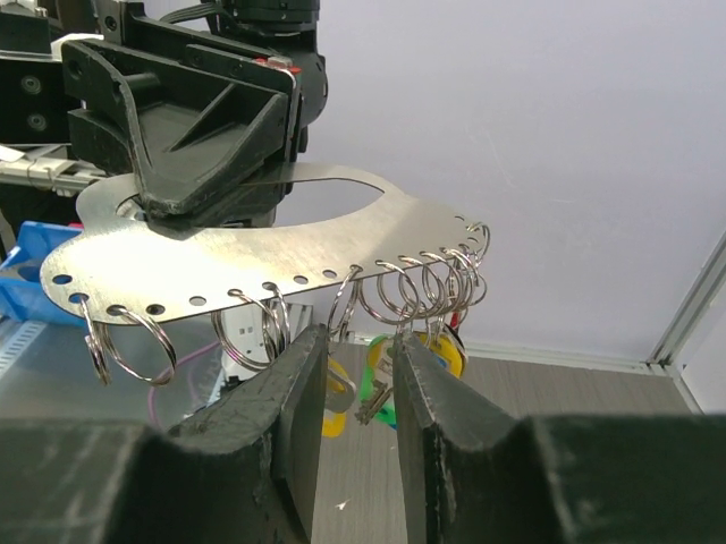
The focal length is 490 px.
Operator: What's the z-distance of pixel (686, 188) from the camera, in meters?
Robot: 0.797m.
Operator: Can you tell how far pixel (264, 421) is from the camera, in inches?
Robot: 3.0in.
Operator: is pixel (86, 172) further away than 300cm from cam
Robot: No.
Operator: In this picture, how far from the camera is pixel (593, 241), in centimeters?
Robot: 86.6cm.
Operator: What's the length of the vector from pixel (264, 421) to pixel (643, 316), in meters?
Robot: 1.048m.
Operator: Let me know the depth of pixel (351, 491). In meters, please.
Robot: 0.683m.
